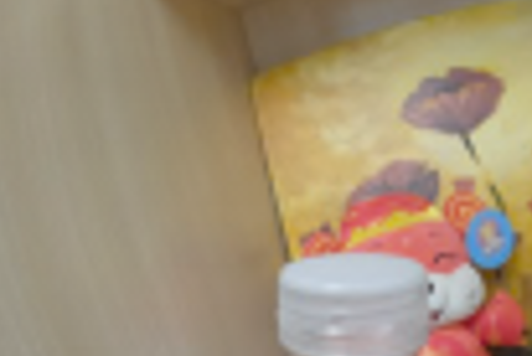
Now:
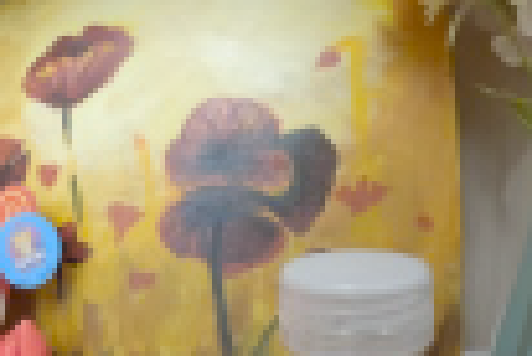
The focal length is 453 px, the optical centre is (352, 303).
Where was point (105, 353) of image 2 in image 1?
out of view
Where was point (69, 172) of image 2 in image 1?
[485, 181]
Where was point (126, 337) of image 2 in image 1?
out of view
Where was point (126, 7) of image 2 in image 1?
[477, 54]
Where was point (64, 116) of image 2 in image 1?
[464, 139]
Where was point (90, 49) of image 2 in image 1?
[464, 86]
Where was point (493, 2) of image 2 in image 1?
out of view
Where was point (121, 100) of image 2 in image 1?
[512, 125]
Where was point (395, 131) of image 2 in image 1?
out of view
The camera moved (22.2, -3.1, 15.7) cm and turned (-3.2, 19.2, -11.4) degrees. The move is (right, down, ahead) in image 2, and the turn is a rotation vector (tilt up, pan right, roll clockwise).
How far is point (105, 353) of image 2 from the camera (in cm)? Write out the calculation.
Same point in image 1: out of view, so can't triangulate
Estimated depth ≈ 30.2 cm
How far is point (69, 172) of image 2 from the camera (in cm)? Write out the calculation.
Same point in image 1: (485, 181)
Lens distortion: too large to triangulate
Estimated depth ≈ 27.9 cm
